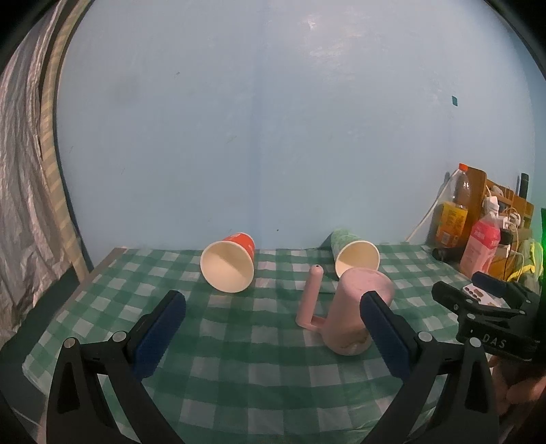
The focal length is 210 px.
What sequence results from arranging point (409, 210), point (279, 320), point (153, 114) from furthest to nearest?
1. point (409, 210)
2. point (153, 114)
3. point (279, 320)

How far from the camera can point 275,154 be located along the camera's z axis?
1.312 feet

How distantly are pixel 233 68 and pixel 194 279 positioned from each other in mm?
413

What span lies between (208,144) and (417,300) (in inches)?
19.76

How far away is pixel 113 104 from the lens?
0.306 metres

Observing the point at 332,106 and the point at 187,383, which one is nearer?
the point at 187,383

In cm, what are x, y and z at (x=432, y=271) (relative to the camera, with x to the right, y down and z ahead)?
(38.6, 9.9, 38.7)

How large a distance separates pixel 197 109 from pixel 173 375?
1.437ft

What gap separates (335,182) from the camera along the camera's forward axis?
1.424ft

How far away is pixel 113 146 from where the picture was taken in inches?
13.59

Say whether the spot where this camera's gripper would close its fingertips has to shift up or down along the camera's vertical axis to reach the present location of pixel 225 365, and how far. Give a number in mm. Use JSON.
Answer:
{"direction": "down", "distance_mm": 121}

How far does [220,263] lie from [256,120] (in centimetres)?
27.8

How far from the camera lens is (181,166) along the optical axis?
1.271ft

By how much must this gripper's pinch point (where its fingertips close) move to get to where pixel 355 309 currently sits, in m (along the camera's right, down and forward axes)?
(0.088, 0.048, 0.066)

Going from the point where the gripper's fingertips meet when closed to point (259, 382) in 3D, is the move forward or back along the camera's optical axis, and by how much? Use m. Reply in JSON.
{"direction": "forward", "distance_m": 0.055}

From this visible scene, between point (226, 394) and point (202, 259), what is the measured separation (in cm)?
20.9

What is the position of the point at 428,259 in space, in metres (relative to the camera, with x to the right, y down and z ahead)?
(0.419, 0.078, 0.439)

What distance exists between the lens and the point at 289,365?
8.26 inches

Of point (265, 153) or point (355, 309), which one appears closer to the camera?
point (355, 309)

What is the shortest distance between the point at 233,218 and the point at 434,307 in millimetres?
447

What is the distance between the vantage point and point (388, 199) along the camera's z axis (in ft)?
1.518

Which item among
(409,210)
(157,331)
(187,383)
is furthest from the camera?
(409,210)

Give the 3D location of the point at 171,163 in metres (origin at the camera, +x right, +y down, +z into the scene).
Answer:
(-0.204, -0.137, 0.382)

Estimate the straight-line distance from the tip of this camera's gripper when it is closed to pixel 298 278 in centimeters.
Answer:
26.0

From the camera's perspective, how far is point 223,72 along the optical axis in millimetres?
320

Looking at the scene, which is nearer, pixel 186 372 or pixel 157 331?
pixel 157 331

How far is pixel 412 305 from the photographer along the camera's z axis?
29.6 cm
